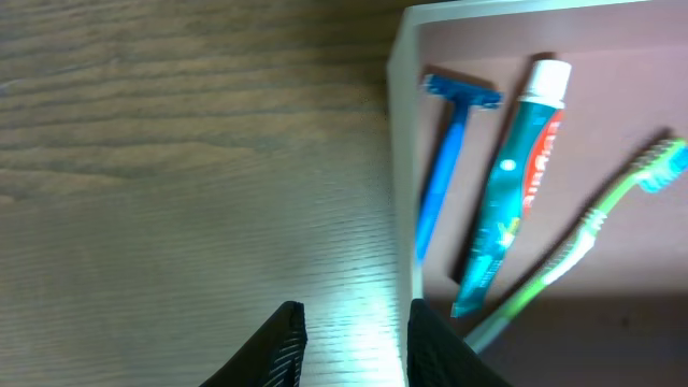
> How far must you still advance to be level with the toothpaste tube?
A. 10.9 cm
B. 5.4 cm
A
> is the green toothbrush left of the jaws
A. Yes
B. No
B
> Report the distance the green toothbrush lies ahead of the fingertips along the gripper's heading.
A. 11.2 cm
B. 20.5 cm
A
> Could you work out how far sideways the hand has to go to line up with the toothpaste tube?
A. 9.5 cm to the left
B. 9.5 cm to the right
B
